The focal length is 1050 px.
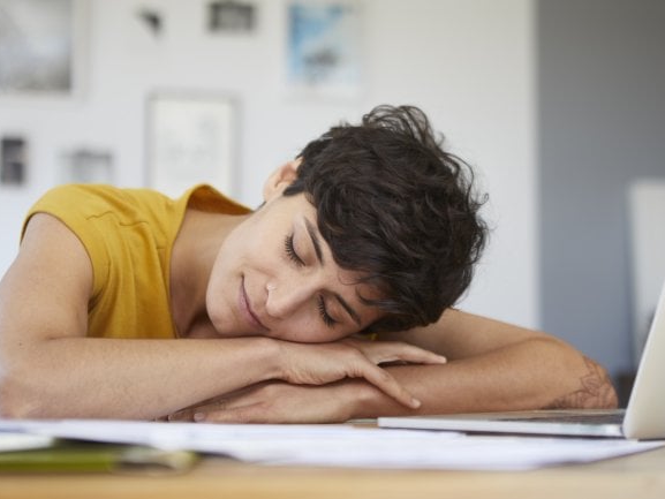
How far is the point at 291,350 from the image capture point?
128 cm

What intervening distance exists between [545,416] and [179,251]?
29.0 inches

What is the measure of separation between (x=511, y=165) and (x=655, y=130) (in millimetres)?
634

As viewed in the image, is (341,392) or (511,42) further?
(511,42)

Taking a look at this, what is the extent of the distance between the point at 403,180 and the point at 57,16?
303 cm

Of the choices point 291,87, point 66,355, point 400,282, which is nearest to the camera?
point 66,355

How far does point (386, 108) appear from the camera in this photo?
1.65m

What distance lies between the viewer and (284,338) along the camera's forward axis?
4.49 feet

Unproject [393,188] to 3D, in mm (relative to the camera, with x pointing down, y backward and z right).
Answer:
(-79, -1359, 79)

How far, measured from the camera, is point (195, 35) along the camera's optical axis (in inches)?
163

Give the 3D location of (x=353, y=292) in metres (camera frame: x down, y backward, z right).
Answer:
(0.05, -1.34, 0.03)

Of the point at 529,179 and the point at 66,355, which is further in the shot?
the point at 529,179

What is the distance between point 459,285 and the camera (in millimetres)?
1447

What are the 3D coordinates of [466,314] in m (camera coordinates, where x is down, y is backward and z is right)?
(0.11, -1.75, 0.22)

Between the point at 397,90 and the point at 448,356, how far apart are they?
2.65 m

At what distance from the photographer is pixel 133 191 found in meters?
1.57

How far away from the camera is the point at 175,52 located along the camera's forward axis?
13.5 ft

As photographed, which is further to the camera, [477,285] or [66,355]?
[477,285]

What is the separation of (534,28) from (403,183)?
3.11 m

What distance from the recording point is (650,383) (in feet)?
2.60

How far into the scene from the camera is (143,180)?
4.03 m

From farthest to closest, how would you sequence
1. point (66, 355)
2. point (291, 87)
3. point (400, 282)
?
point (291, 87), point (400, 282), point (66, 355)

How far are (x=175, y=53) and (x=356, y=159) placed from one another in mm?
2847
